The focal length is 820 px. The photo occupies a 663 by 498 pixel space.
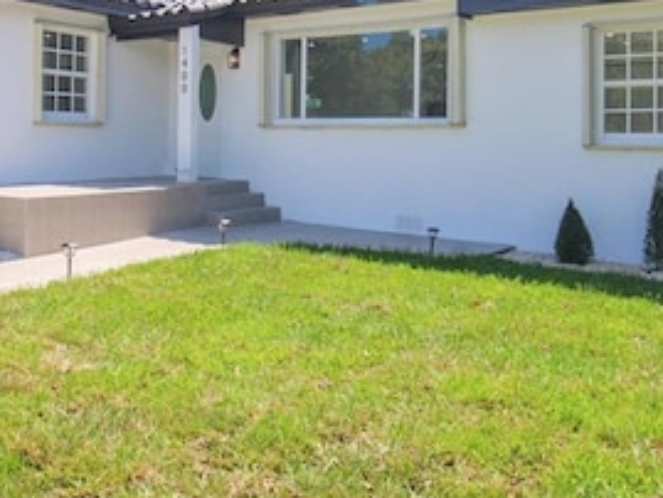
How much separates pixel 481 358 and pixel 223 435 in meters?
1.93

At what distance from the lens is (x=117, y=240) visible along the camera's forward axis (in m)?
10.1

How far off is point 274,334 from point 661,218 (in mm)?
4749

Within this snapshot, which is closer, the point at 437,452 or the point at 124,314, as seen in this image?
the point at 437,452

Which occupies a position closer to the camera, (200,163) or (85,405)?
(85,405)

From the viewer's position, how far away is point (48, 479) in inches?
139

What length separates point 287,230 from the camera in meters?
10.8

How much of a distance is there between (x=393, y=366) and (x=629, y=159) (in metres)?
5.20

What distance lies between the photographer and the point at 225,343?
5462mm

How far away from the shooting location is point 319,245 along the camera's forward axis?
937cm

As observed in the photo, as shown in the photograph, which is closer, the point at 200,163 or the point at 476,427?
the point at 476,427

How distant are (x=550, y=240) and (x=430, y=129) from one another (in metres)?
2.06

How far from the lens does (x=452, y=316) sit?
6.27 metres

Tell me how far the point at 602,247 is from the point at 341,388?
5.61 meters

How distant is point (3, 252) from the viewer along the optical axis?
915 cm

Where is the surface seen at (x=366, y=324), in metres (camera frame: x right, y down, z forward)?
(0.25, 0.53, 6.00)

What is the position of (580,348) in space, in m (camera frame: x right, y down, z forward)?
(1.63, 0.64, 5.48)

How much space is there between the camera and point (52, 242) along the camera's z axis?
30.5ft

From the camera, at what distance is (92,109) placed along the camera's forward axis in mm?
12027

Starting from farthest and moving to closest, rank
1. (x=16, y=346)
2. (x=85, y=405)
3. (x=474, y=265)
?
(x=474, y=265)
(x=16, y=346)
(x=85, y=405)

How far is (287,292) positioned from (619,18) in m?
4.97

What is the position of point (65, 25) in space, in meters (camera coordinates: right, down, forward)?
(-3.82, -3.21, 11.51)

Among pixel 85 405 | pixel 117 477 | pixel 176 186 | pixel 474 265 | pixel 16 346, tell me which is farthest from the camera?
pixel 176 186
